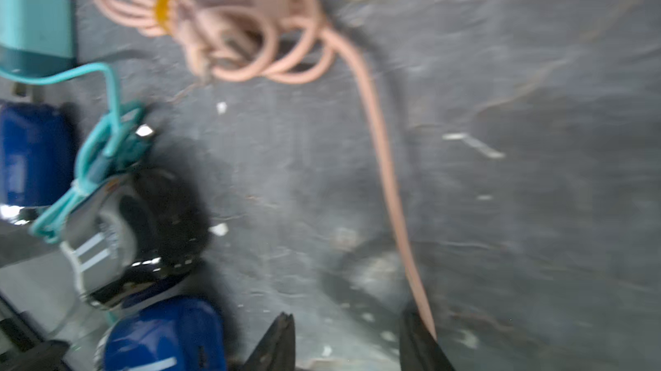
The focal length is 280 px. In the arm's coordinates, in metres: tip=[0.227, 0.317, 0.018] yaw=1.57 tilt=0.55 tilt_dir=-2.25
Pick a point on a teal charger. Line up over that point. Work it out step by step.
Teal charger: at (25, 11)
Where the gripper would land: (360, 310)
Offset right in the image: about -0.181 m
Offset up in the image: about 0.120 m
Image right, in the arm's axes = (cos(yaw), sin(yaw)) = (cos(1.57), sin(1.57)) = (0.001, 1.000)
Image up, in the arm's axes = (-sin(yaw), cos(yaw)) = (-1.000, 0.001)
Move = offset right * image right + offset up * image up = -0.181 * (0.001, 1.000) + 0.120 * (-1.000, 0.001) = (-0.120, -0.181) m
Goal = tip + move = (0.227, 0.317) + (-0.120, -0.181) = (0.107, 0.136) m
Distance to move = sqrt((-0.120)^2 + (-0.181)^2) = 0.217 m
Lined up already (within 0.02 m)? 0.217 >= 0.02, so no
